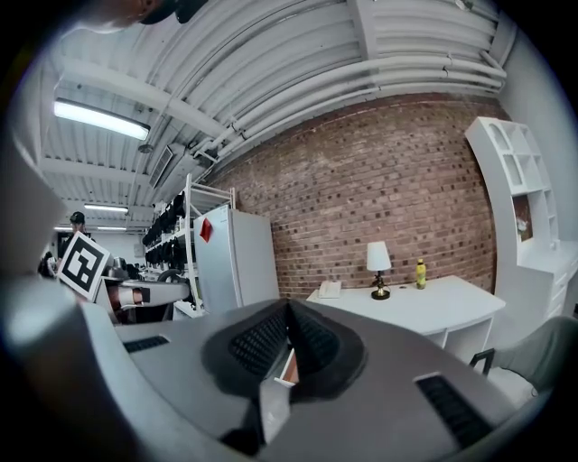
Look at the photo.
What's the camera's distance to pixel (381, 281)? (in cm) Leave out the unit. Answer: 79.8
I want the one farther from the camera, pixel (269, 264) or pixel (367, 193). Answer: pixel (269, 264)
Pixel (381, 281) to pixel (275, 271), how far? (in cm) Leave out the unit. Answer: 93.4
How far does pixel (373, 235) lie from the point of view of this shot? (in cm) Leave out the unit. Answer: 102.0
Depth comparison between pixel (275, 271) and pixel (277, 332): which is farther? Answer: pixel (275, 271)
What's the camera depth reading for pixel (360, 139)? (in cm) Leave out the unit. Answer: 106.5
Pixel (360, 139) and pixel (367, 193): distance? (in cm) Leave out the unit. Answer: 55.3
